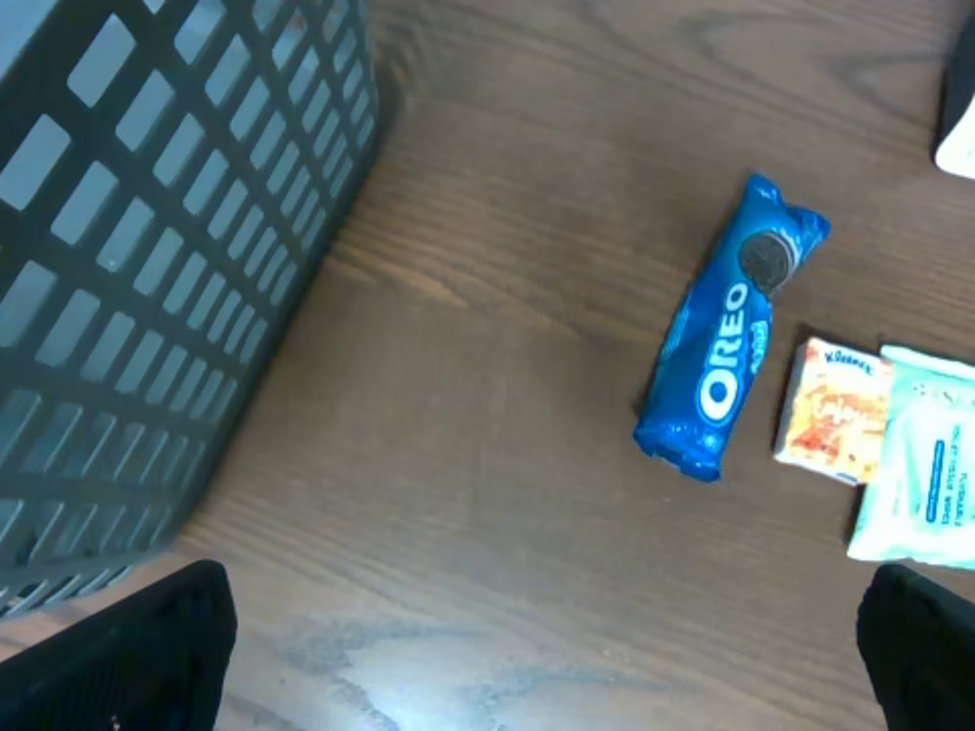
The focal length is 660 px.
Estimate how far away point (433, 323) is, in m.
0.414
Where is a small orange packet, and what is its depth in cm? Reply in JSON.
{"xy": [837, 392], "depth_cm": 36.9}
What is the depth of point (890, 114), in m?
0.457
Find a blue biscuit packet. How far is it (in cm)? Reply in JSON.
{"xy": [716, 344], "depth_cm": 38.1}
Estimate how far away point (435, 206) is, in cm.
43.6
